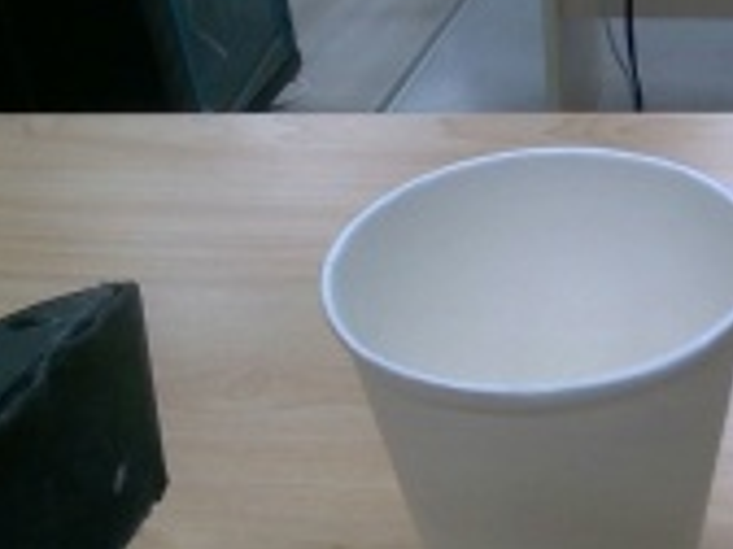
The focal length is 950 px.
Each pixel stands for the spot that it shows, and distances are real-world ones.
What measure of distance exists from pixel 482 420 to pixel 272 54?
6.675 feet

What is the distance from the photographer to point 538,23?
7.857 ft

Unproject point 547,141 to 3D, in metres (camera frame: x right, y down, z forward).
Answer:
(0.076, -0.056, 0.392)

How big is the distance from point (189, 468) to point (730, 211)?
163 mm

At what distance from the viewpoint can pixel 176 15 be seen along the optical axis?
65.29 inches

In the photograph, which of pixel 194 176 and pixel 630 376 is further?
pixel 194 176

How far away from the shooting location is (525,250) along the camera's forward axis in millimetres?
196

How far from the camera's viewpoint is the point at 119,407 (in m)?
0.087

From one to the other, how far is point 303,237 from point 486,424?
0.225 meters

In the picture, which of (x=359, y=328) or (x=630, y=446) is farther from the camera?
(x=359, y=328)

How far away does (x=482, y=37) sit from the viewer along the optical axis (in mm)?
2364

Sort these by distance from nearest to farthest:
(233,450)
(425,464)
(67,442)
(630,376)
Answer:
(67,442) < (630,376) < (425,464) < (233,450)

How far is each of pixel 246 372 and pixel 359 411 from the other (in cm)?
4.2

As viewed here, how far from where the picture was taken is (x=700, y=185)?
16.8cm

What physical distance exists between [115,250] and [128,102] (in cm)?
127.2

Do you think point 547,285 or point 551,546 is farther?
point 547,285

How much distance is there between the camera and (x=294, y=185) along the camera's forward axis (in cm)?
39.1

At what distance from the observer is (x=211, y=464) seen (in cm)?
26.3

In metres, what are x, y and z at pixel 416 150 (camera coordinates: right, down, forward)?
(0.022, -0.053, 0.404)

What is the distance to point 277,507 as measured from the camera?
24.5 centimetres

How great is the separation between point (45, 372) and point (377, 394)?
0.255ft

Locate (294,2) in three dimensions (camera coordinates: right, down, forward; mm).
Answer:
(-195, -780, 2782)

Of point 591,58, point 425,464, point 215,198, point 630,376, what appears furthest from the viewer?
point 591,58
